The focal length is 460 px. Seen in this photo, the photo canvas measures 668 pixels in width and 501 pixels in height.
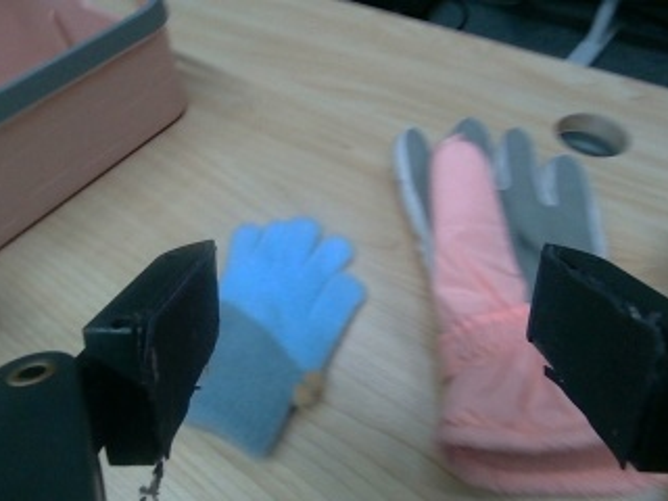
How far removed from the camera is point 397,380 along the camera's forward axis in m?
0.225

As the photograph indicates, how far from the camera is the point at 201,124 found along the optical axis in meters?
0.356

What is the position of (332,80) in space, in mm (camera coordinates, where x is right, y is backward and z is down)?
(-1, -383, -144)

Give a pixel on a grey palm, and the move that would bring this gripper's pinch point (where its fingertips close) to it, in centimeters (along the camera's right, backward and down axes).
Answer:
(529, 207), offset (9.9, -13.5, -3.0)

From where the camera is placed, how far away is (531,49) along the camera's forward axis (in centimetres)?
146.4

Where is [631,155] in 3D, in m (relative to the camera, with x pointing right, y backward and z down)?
(0.205, -0.313, -0.066)

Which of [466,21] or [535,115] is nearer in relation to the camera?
[535,115]

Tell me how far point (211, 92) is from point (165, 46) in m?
0.070

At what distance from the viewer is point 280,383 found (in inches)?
8.42

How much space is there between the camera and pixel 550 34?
1.512m

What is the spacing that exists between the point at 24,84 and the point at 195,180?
0.111 meters

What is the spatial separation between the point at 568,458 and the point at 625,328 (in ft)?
0.451

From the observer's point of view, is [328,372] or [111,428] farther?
[328,372]

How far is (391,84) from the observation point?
37.7 cm

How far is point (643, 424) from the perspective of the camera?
0.229 ft

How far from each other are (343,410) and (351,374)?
0.018 meters

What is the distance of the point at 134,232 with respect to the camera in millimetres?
290

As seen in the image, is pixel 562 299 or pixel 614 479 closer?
pixel 562 299
